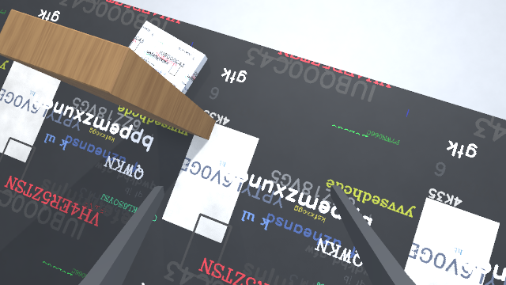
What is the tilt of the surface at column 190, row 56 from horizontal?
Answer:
0 degrees
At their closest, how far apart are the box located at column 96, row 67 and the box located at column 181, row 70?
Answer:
21 millimetres
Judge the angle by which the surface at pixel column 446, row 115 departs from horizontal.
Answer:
0 degrees
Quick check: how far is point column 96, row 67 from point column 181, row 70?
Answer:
244 millimetres
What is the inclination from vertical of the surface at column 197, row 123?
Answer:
0 degrees
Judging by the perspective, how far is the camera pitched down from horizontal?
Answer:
82 degrees
